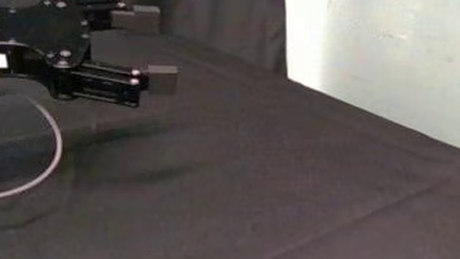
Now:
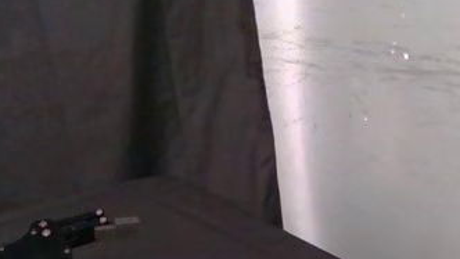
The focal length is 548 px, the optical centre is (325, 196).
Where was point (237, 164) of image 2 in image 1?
[246, 34]
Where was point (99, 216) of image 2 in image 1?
[116, 1]
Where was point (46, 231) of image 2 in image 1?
[61, 3]
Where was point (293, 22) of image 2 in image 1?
out of view
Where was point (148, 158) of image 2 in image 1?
hidden
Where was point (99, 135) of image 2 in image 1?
out of view
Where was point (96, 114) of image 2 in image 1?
out of view
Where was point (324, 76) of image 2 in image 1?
out of view
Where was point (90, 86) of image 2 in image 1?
out of view
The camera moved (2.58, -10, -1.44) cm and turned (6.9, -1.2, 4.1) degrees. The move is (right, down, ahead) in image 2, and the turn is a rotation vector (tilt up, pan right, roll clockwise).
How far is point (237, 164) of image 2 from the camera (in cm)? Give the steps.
In image 1: (246, 34)
Lens distortion: small
Without the rotation = (246, 34) rotated by (-6.9, 1.2, -4.1) degrees = (251, 109)
Disparity in y = 109 - 164 = -55 px
Pixels from centre = 109 - 196 = -87 px
Depth = (focal length × move down - pixels from centre × move ahead) / disparity = (548 × (-10) - (-87) × (-1.44)) / (-55) = (-5480 - 125.28) / (-55) = -5605.28 / (-55) = 101.9 cm
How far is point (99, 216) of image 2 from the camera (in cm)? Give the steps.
In image 1: (116, 1)
Lens distortion: small
Without the rotation = (116, 1) rotated by (-6.9, 1.2, -4.1) degrees = (125, 88)
Disparity in y = 88 - 216 = -128 px
Pixels from centre = 88 - 196 = -108 px
Depth = (focal length × move down - pixels from centre × move ahead) / disparity = (548 × (-10) - (-108) × (-1.44)) / (-128) = (-5480 - 155.52) / (-128) = -5635.52 / (-128) = 44.0 cm
